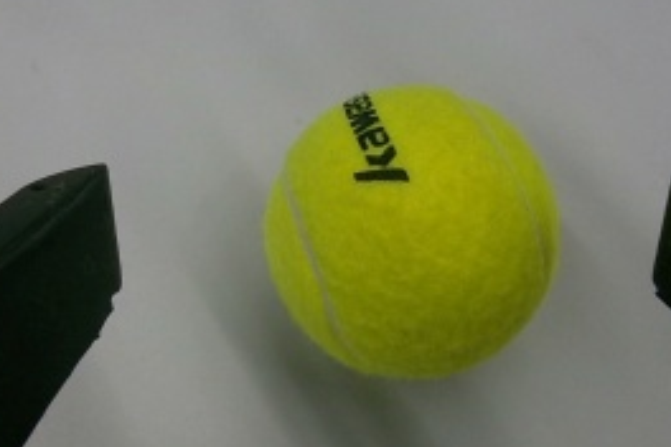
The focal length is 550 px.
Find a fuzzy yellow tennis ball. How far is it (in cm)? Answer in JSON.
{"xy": [413, 229], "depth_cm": 9.9}
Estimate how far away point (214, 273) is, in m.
0.159
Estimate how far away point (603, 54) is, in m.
0.193
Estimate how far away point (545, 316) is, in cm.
15.5
